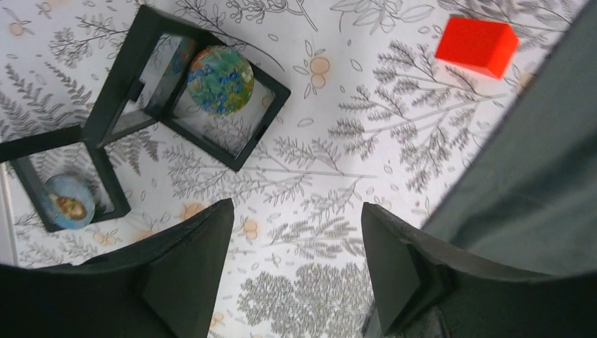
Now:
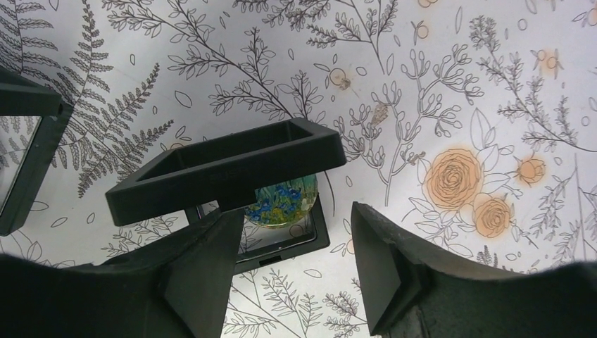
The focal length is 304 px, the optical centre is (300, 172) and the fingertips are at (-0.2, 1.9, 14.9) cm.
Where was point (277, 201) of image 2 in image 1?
[227, 89]
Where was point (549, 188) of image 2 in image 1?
out of view
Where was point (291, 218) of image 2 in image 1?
[245, 93]
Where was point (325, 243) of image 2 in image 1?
[287, 95]
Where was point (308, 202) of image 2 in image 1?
[247, 73]
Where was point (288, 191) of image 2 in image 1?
[229, 76]
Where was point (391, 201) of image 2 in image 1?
[317, 23]
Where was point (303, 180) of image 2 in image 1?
[231, 61]
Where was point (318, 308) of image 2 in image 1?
[330, 144]
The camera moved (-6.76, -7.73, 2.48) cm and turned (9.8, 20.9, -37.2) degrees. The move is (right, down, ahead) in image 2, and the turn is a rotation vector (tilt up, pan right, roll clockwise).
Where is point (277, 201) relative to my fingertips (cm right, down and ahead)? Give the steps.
In image 1: (227, 89)
Lens distortion: small
Without the rotation = (227, 89) rotated by (-9.8, -20.9, 37.2) degrees = (167, 67)
Shift in y = 67 - 201 = -134 px
Pixels from centre = 67 - 172 = -105 px
Depth = (focal length * move down - pixels from centre * move ahead) / shift = (304 * (-7.73) - (-105) * 2.48) / (-134) = (-2349.92 - (-260.4)) / (-134) = -2089.52 / (-134) = 15.6 cm
Right of the camera = (x - centre x) * depth / focal length = (277 - 300) * 15.6 / 304 = -1.2 cm
Down from the camera = (y - centre y) * depth / focal length = (201 - 172) * 15.6 / 304 = 1.5 cm
From the fingertips = (right, down, depth) - fingertips = (-1.2, 1.5, 15.6) - (-0.2, 1.9, 14.9) = (-1.0, -0.4, 0.7) cm
Between the fingers? maybe
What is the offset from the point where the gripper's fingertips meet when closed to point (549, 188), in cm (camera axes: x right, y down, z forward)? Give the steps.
In image 1: out of view, so can't triangulate
Estimated depth ≈ 20.0 cm
Right of the camera ≈ 16.7 cm
Down from the camera ≈ 1.1 cm
From the fingertips = (right, down, depth) - fingertips = (16.7, 1.1, 20.0) - (-0.2, 1.9, 14.9) = (16.9, -0.8, 5.1) cm
Between the fingers? no
